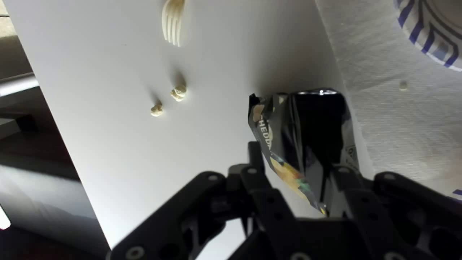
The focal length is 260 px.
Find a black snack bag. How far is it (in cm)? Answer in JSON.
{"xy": [305, 139], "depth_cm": 16.8}
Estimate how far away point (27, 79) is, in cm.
118.6
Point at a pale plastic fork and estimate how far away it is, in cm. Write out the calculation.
Pixel: (172, 11)
Opposite edges: (161, 21), (181, 23)
Size in pixels = √((181 − 161)² + (23 − 21)²) = 20 px
True size ≈ 2.3 cm
Distance = focal length × true size ÷ size in pixels = 260 × 2.3 ÷ 20 = 29.9 cm
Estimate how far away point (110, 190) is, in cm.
51.2
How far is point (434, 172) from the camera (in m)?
0.250
